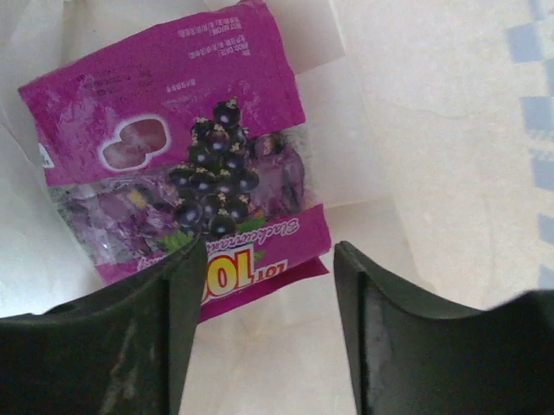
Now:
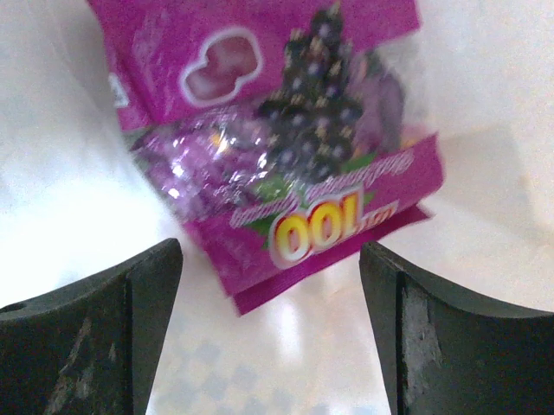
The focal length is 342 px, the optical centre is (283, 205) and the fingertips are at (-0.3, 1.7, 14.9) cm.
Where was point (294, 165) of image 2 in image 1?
[195, 224]
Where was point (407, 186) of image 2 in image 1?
[295, 247]
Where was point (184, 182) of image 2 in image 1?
[101, 231]
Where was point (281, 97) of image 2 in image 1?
[187, 168]
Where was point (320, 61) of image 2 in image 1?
[222, 142]
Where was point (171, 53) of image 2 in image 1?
[91, 131]
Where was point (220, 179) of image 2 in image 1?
[133, 231]
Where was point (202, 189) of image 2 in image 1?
[116, 238]
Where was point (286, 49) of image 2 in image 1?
[191, 132]
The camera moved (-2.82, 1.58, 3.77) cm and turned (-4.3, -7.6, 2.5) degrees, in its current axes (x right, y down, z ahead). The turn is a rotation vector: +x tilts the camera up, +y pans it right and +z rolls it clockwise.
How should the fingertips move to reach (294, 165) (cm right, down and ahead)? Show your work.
Match in image 1: (195, 224)
Lens distortion: small
Corrected for the turn = (195, 224) rotated by (4.3, 7.6, -2.5) degrees = (242, 201)
Parallax in x = 242 − 294 = -52 px
Pixels from centre = 242 − 283 = -41 px
Depth = (focal length × move right − pixels from centre × move ahead) / parallax = (342 × (-2.82) − (-41) × 3.77) / (-52) = (-964.44 − (-154.57)) / (-52) = -809.87 / (-52) = 15.6 cm
Right of the camera = (x − centre x) × depth / focal length = (294 − 283) × 15.6 / 342 = 0.5 cm
Down from the camera = (y − centre y) × depth / focal length = (165 − 205) × 15.6 / 342 = -1.8 cm
Offset = (right, down, depth) − fingertips = (0.5, -1.8, 15.6) − (-0.3, 1.7, 14.9) = (0.8, -3.5, 0.7) cm
Between the fingers? no
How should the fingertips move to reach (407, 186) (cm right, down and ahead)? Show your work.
Match in image 1: (295, 247)
Lens distortion: small
Corrected for the turn = (295, 247) rotated by (4.3, 7.6, -2.5) degrees = (342, 220)
Parallax in x = 342 − 407 = -65 px
Pixels from centre = 342 − 283 = 59 px
Depth = (focal length × move right − pixels from centre × move ahead) / parallax = (342 × (-2.82) − 59 × 3.77) / (-65) = (-964.44 − 222.43) / (-65) = -1186.87 / (-65) = 18.3 cm
Right of the camera = (x − centre x) × depth / focal length = (407 − 283) × 18.3 / 342 = 6.6 cm
Down from the camera = (y − centre y) × depth / focal length = (186 − 205) × 18.3 / 342 = -1.0 cm
Offset = (right, down, depth) − fingertips = (6.6, -1.0, 18.3) − (-0.3, 1.7, 14.9) = (6.9, -2.7, 3.4) cm
Between the fingers? no
